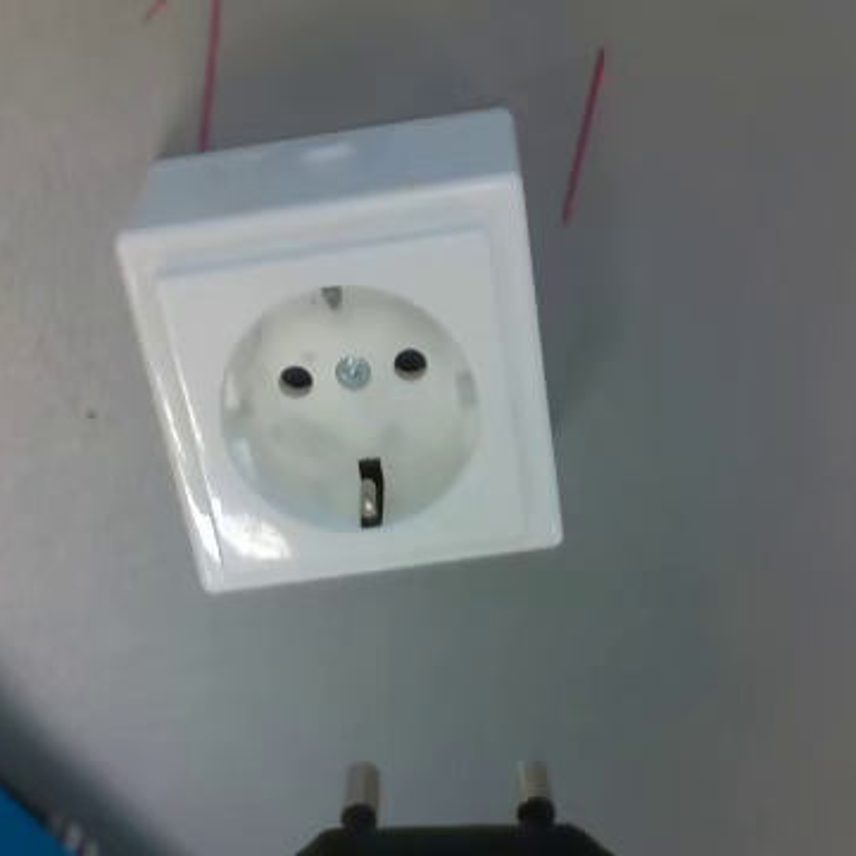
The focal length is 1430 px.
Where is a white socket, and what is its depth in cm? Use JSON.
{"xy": [331, 291], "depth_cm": 21.7}
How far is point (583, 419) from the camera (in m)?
0.277
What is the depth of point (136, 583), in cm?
29.3
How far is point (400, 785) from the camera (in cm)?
31.7
